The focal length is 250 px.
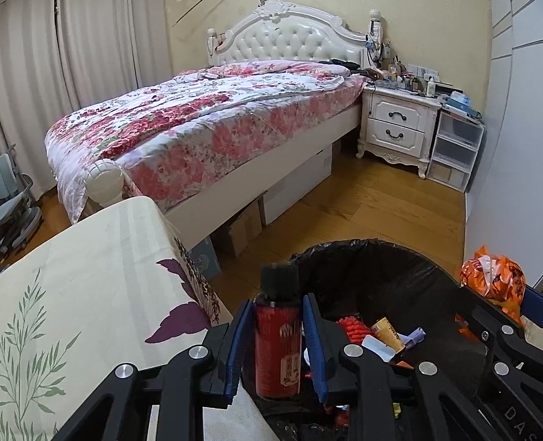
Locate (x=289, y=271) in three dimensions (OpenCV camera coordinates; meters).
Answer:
(0.009, 0.025, 0.118)

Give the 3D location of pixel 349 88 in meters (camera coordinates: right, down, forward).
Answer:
(0.465, -0.808, 1.308)

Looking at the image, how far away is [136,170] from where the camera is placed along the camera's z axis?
0.531 meters

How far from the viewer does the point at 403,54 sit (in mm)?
1438

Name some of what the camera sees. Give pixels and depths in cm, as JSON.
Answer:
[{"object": "floral bed", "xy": [200, 125], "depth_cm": 66.0}, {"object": "small red bottle", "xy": [277, 348], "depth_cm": 10.4}, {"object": "cloth-covered worktop", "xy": [71, 295], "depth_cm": 18.0}]

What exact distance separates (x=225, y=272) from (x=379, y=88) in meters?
1.502

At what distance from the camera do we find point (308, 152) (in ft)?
3.949

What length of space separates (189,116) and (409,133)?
1406 mm

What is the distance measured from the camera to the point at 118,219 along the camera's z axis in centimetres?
27.2

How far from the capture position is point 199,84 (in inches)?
47.35

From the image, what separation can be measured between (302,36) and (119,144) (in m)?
1.996

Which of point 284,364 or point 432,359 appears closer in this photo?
point 284,364

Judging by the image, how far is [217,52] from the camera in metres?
2.341

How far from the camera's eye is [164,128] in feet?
2.003

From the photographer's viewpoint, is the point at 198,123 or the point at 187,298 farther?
the point at 198,123

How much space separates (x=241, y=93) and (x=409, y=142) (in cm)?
120.1

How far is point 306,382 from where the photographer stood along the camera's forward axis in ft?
0.763

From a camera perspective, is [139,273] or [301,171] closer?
[139,273]
